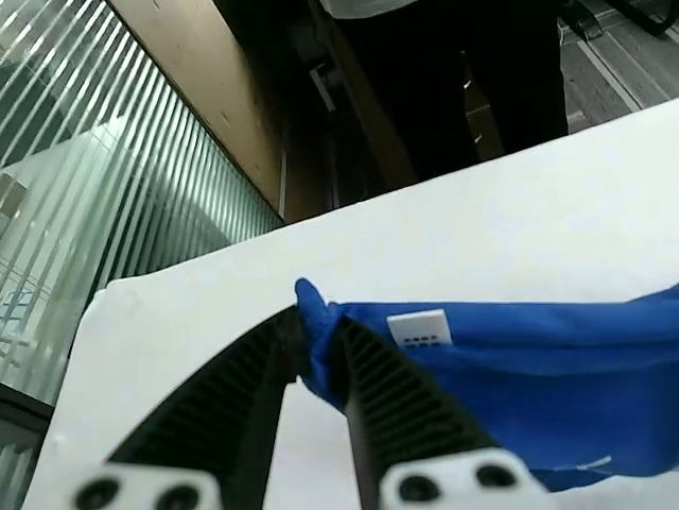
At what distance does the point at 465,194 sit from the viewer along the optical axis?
541 mm

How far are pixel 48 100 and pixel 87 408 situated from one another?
562mm

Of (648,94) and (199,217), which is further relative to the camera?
(648,94)

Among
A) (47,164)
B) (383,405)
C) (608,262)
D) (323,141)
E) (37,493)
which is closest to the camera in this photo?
(383,405)

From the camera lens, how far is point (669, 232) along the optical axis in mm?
425

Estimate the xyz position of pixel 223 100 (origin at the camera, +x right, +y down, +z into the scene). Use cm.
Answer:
(-34.7, -46.0, 143.6)

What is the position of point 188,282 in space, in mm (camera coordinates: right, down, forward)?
(-198, 36, 629)

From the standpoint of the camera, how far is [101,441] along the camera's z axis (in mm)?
524

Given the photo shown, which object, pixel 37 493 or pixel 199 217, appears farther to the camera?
pixel 199 217

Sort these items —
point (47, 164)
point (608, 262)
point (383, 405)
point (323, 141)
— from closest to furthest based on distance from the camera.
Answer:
1. point (383, 405)
2. point (608, 262)
3. point (47, 164)
4. point (323, 141)

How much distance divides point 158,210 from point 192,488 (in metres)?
0.985

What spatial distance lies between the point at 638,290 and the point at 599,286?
1.12 inches

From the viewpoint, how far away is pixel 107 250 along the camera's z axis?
2.692 feet

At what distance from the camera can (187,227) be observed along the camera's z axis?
1.050m

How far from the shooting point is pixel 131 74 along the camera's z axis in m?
1.083

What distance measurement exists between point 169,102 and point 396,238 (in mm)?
876

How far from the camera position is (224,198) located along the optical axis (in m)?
1.235

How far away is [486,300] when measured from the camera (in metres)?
0.451

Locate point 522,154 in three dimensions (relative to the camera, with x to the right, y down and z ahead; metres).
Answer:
(0.208, -0.113, 0.545)

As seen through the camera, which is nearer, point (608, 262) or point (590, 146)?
point (608, 262)

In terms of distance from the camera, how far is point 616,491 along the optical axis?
325 millimetres

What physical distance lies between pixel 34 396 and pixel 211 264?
0.276 meters

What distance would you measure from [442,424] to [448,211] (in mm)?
466
